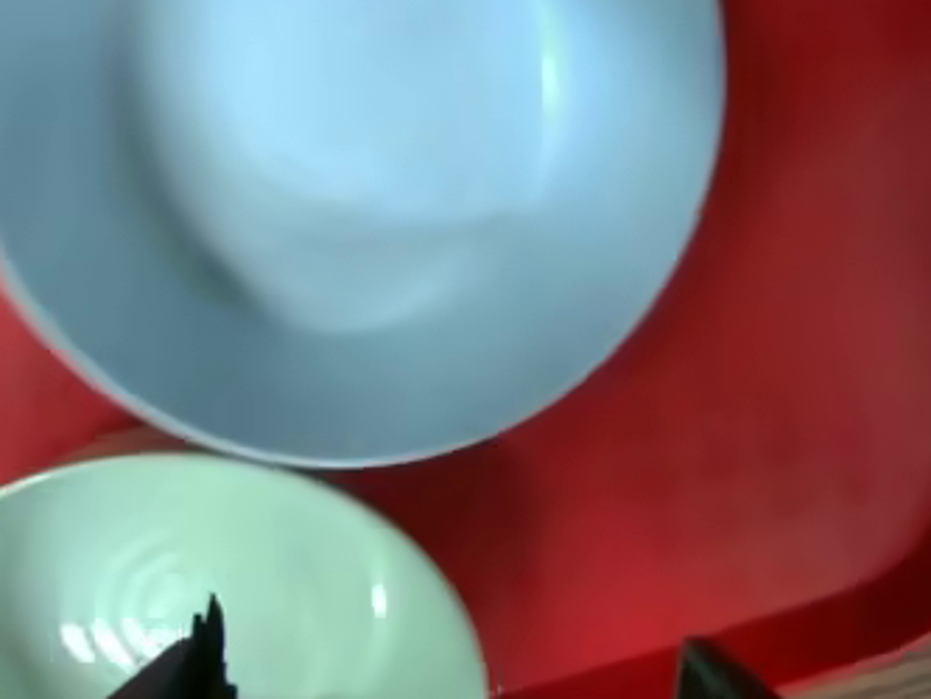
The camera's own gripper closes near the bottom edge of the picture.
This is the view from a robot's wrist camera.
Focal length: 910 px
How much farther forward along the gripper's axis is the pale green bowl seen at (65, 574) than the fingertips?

9.0cm

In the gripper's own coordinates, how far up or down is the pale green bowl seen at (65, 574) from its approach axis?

5.9cm down

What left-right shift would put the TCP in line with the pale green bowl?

8.6cm to the left

